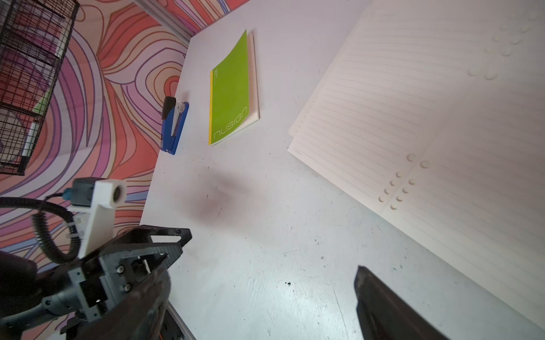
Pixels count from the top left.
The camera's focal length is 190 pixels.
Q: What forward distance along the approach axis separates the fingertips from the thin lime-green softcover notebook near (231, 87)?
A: Something like 40.9 centimeters.
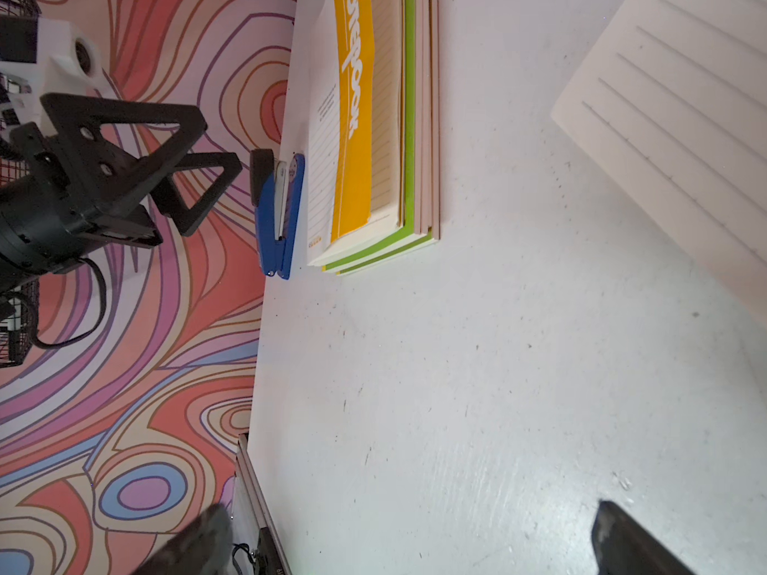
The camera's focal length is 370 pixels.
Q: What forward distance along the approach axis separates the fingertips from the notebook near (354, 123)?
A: Something like 24.5 centimeters.
